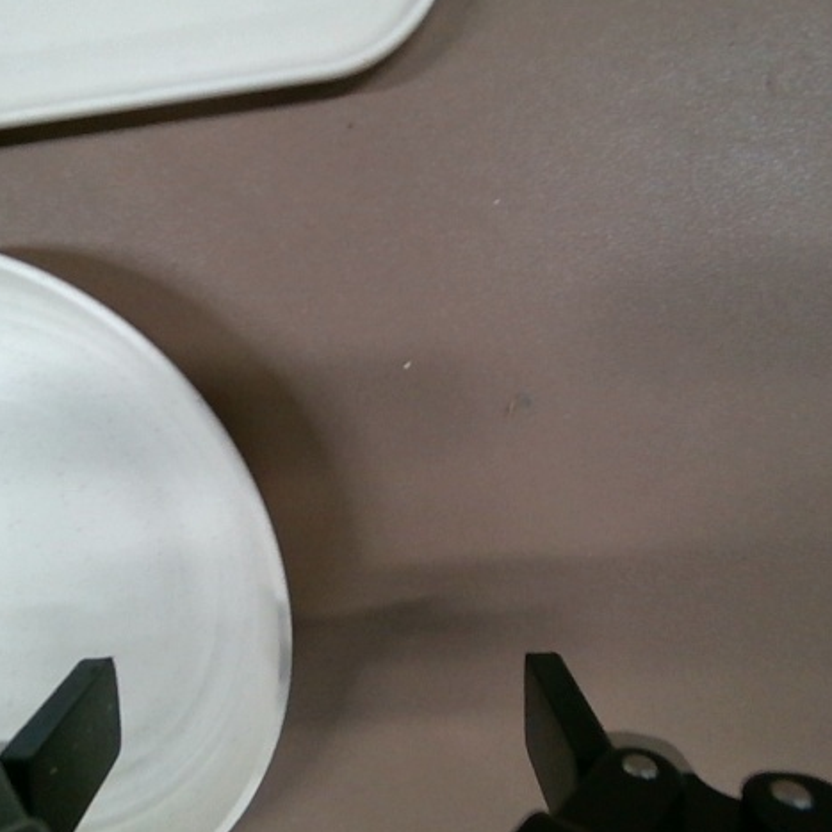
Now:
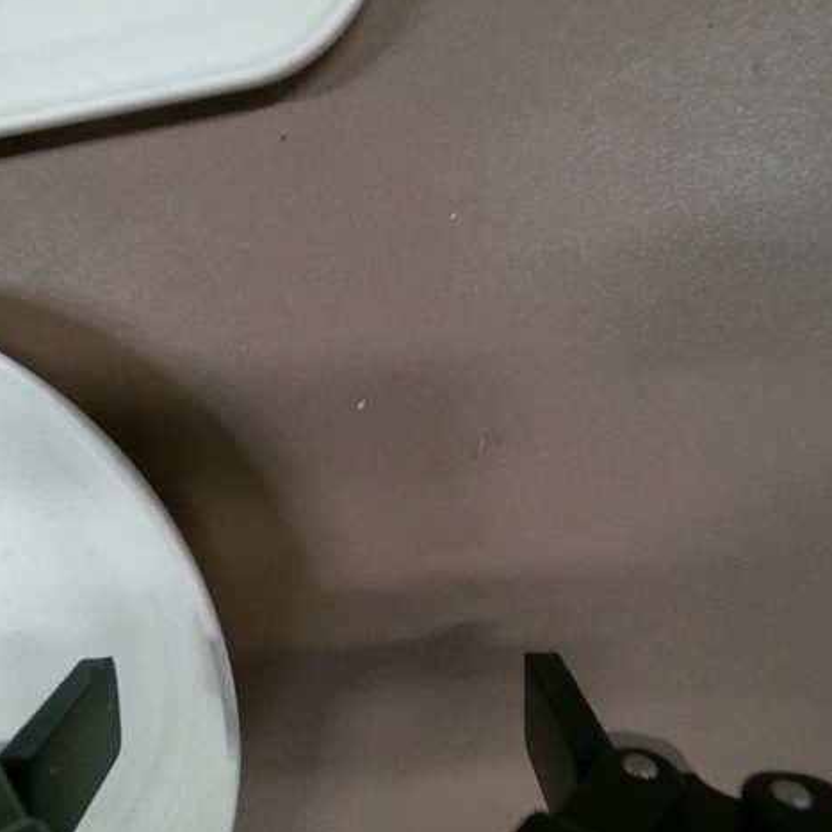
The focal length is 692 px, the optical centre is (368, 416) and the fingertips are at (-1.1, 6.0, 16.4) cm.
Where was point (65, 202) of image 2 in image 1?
[150, 174]
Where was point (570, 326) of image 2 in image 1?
[595, 303]
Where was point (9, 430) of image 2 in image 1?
[92, 375]
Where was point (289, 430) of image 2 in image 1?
[342, 385]
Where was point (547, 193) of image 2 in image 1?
[581, 185]
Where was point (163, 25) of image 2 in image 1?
[247, 22]
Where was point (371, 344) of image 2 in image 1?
[418, 312]
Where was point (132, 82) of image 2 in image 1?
[219, 71]
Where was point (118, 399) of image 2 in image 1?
[193, 350]
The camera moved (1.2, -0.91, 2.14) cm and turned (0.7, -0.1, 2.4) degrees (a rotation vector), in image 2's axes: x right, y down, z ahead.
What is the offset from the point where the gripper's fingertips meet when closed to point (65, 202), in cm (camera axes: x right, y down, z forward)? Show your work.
In image 1: (150, 174)
Lens distortion: small
Corrected for the turn = (150, 174) rotated by (-0.7, 0.1, -2.4) degrees = (142, 193)
Disparity in x = 142 - 65 = 77 px
Pixels from centre = 142 - 368 = -226 px
Depth = (focal length * move right - pixels from centre * move ahead) / disparity = (692 * 1.2 - (-226) * 2.14) / 77 = (830.4 - (-483.64)) / 77 = 1314.04 / 77 = 17.1 cm
Right of the camera = (x - centre x) * depth / focal length = (65 - 368) * 17.1 / 692 = -7.5 cm
Down from the camera = (y - centre y) * depth / focal length = (202 - 416) * 17.1 / 692 = -5.3 cm
Offset = (right, down, depth) - fingertips = (-7.5, -5.3, 17.1) - (-1.1, 6.0, 16.4) = (-6.4, -11.3, 0.7) cm
Between the fingers? no
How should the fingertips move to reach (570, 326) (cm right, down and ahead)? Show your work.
In image 1: (595, 303)
Lens distortion: small
Corrected for the turn = (595, 303) rotated by (-0.7, 0.1, -2.4) degrees = (591, 302)
Disparity in y = 302 - 326 = -24 px
Pixels from centre = 302 - 416 = -114 px
Depth = (focal length * move down - pixels from centre * move ahead) / disparity = (692 * (-0.91) - (-114) * 2.14) / (-24) = (-629.72 - (-243.96)) / (-24) = -385.76 / (-24) = 16.1 cm
Right of the camera = (x - centre x) * depth / focal length = (570 - 368) * 16.1 / 692 = 4.7 cm
Down from the camera = (y - centre y) * depth / focal length = (326 - 416) * 16.1 / 692 = -2.1 cm
Offset = (right, down, depth) - fingertips = (4.7, -2.1, 16.1) - (-1.1, 6.0, 16.4) = (5.8, -8.1, -0.3) cm
Between the fingers? no
